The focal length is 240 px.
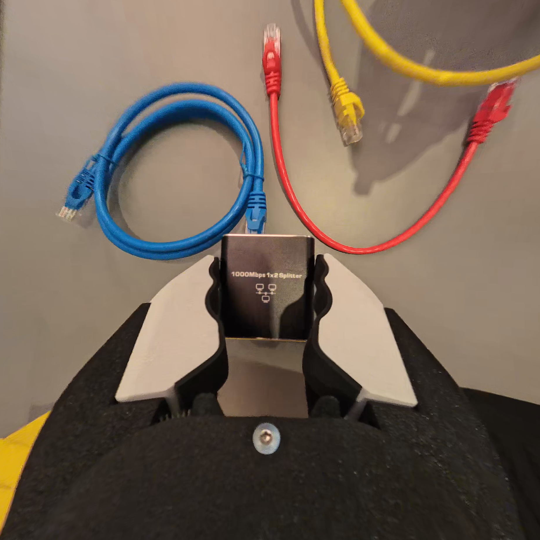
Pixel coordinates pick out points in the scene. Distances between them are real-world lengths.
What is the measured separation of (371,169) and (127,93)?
190 mm

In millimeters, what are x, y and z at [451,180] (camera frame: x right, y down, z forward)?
(130, -64, 170)

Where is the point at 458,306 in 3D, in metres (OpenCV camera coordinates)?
(0.148, 0.029, 0.185)

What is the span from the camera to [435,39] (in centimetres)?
16.3

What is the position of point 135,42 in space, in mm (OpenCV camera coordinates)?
(-97, -164, 172)

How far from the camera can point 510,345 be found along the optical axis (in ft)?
0.61

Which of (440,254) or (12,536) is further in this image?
(440,254)

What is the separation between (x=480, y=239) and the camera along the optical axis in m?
0.18

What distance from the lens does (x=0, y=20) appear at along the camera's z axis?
174 millimetres

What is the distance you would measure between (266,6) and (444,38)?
123 mm

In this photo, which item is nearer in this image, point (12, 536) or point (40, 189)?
point (12, 536)

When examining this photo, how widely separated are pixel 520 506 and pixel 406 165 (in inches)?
10.94

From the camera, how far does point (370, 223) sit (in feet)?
0.59

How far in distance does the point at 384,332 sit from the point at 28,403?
30.9 centimetres

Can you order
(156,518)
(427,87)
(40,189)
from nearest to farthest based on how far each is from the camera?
(156,518)
(427,87)
(40,189)

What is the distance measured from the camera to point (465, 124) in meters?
0.17

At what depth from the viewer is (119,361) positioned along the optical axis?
0.07m

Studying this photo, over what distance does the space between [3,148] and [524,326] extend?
432mm

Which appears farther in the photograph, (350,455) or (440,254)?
(440,254)

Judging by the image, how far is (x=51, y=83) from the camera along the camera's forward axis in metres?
0.18

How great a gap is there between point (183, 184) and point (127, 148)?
0.05 meters

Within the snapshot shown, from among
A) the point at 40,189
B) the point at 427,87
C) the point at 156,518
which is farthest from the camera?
the point at 40,189

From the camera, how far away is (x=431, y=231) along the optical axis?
0.588ft
